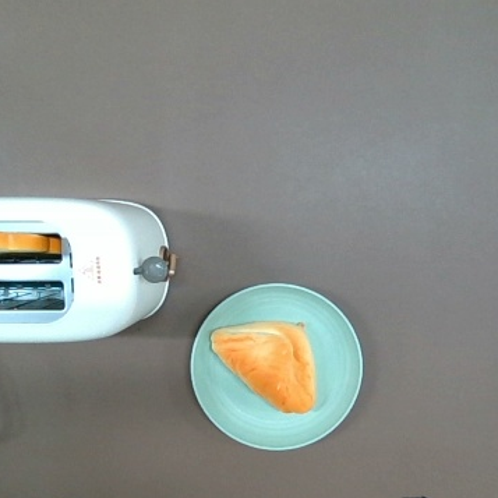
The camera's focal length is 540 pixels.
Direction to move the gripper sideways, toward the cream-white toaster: left.
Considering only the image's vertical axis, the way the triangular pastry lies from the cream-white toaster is down.
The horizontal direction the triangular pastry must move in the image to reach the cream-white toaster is left.
